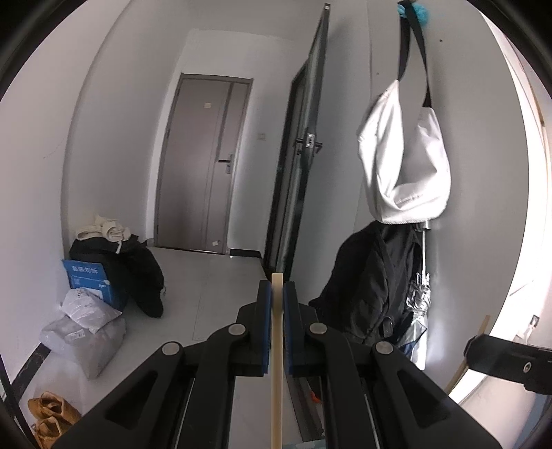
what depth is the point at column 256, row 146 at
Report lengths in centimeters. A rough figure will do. I'd estimate 208 cm.
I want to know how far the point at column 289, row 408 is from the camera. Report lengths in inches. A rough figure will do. Close to 24 in.
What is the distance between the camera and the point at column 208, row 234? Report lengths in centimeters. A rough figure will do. Roughly 223 cm.
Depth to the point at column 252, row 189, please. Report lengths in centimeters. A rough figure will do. It's about 219 cm away.
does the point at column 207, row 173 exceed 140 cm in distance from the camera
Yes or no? yes
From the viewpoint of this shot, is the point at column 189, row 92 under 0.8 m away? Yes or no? no
